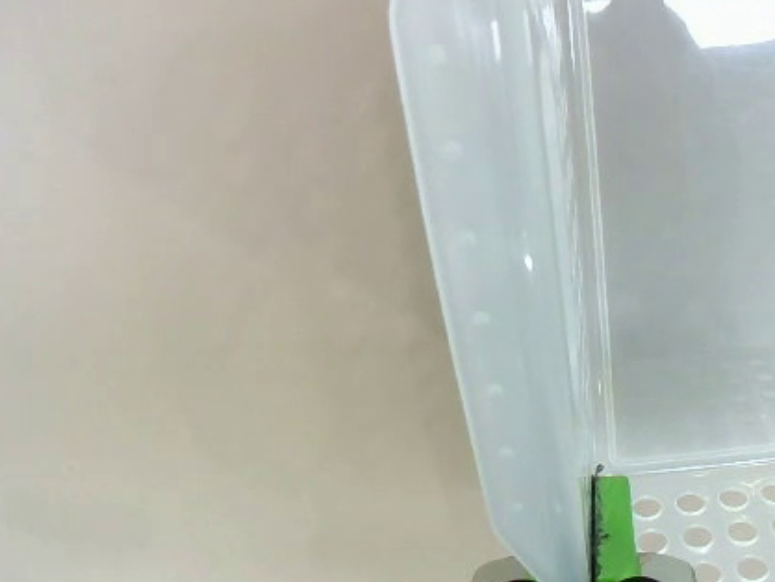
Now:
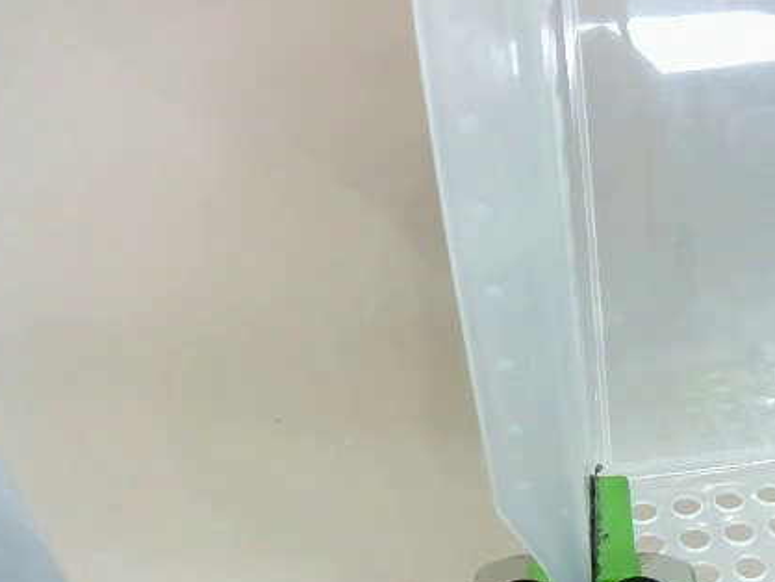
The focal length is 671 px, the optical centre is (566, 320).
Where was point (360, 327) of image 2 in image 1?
[111, 390]
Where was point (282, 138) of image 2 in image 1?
[14, 217]
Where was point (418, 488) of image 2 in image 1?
[201, 535]
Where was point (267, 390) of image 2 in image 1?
[59, 445]
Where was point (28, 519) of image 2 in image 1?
out of view
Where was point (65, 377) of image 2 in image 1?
out of view
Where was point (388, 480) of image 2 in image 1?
[174, 528]
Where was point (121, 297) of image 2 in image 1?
out of view
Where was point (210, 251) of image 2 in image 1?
out of view
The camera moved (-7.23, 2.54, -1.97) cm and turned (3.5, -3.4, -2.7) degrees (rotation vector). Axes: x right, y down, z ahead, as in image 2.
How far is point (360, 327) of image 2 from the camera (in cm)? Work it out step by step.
In image 1: (111, 390)
Lens distortion: too large to triangulate
Estimated depth ≈ 21.0 cm
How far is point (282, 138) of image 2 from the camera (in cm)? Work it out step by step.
In image 1: (14, 217)
Lens distortion: too large to triangulate
Estimated depth ≈ 18.4 cm
